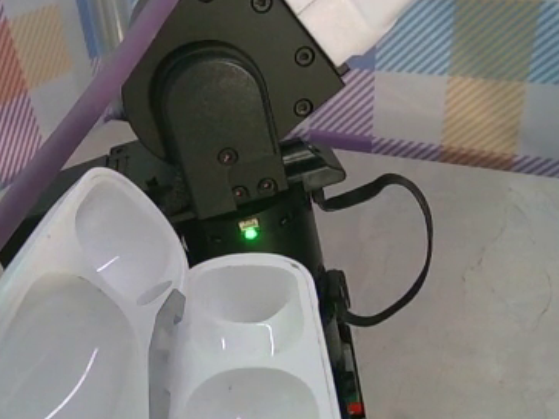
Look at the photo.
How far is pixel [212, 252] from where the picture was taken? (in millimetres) Close to 232 millimetres.
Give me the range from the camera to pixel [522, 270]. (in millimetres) It's roughly 519 millimetres from the lens.
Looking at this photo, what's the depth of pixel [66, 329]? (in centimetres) Estimated at 6.1 centimetres.
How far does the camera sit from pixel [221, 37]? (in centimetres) Somewhere near 18.7 centimetres.
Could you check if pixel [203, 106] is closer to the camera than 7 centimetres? No.
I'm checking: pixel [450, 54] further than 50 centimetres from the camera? Yes.
